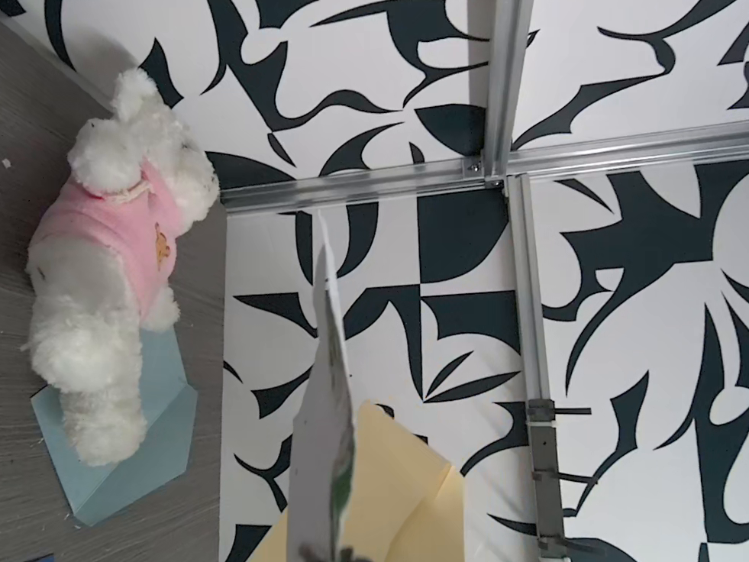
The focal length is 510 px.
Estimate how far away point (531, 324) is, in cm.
70.4
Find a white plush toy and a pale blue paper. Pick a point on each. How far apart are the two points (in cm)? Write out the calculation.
White plush toy: pixel (140, 190), depth ≈ 40.9 cm
Pale blue paper: pixel (98, 489), depth ≈ 48.2 cm
Offset in the image plane ≈ 25.7 cm
Depth offset = 48.2 − 40.9 = 7.3 cm
Straight-line distance = √(offset in the image plane² + depth offset²) = √(25.7² + 7.3²) = 26.7 cm
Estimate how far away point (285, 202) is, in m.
0.815
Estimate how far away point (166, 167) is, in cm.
44.9
